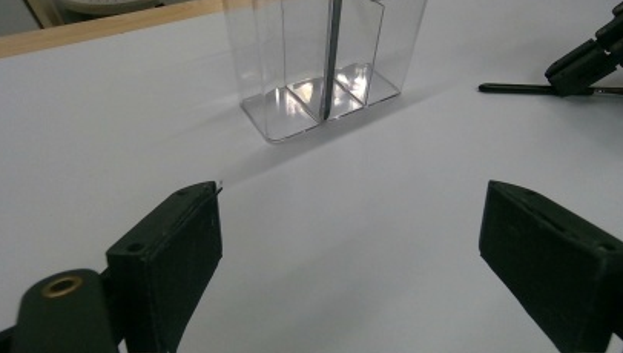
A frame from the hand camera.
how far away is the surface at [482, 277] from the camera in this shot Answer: 17.7 centimetres
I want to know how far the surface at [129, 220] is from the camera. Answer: 19.5 centimetres
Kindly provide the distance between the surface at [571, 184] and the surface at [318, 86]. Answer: 18.4 centimetres
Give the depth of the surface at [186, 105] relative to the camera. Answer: 26.6 centimetres
